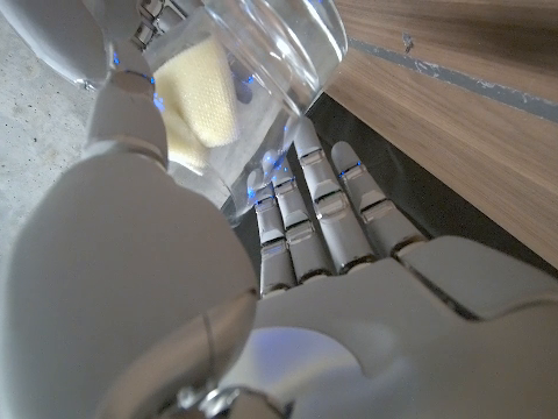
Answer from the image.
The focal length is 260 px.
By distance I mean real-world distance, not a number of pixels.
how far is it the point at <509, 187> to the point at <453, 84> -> around 139 mm
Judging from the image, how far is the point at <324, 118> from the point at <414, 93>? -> around 517 mm
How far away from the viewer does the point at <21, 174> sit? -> around 810 mm
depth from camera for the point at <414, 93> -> around 345 mm
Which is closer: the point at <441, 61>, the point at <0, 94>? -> the point at <441, 61>
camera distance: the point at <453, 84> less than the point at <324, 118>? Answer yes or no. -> yes
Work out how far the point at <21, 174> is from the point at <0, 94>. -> around 224 mm
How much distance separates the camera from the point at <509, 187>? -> around 307 mm
